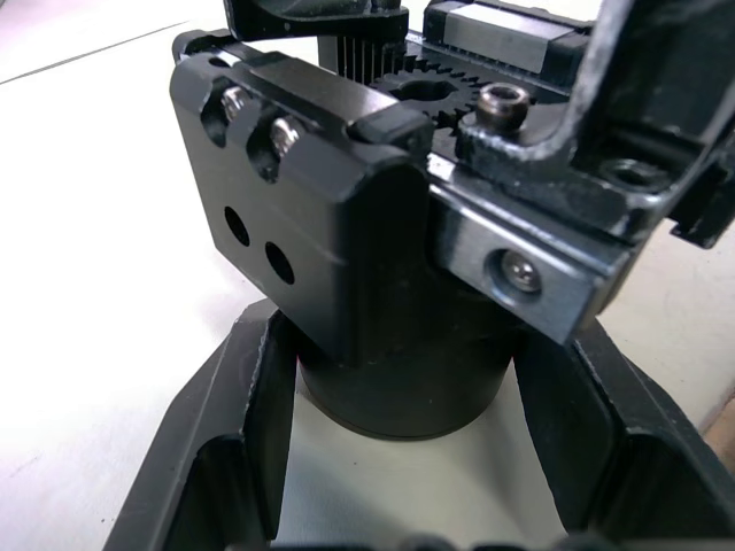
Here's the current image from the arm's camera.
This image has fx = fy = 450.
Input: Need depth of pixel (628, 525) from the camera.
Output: I'd say 6.1 cm.
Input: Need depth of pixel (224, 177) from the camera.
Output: I'd say 6.3 cm.
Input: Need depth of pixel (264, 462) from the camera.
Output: I'd say 6.4 cm.
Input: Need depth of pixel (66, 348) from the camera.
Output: I'd say 10.8 cm.
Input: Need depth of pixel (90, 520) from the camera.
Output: I'd say 8.2 cm.
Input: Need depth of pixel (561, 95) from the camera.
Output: I'd say 6.4 cm.
